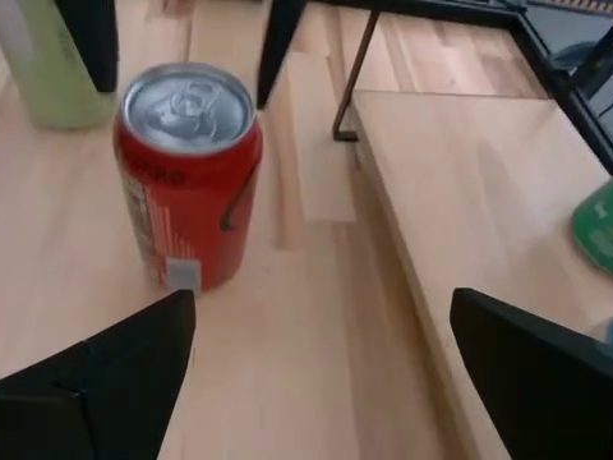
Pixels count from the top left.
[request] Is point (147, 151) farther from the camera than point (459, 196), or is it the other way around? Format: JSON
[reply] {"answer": "point (459, 196)"}
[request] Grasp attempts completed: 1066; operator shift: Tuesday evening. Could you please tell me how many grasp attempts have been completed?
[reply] A total of 1066 grasp attempts have been completed.
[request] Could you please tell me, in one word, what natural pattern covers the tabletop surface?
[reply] Woodgrain
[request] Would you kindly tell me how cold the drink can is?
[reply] Sorry, the photo can't show that.
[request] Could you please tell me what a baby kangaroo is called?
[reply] A baby kangaroo is called a joey.
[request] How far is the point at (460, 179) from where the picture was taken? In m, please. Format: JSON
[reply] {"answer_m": 0.289}
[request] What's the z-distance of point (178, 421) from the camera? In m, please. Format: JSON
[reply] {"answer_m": 0.212}
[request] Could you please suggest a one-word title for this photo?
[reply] Reaching
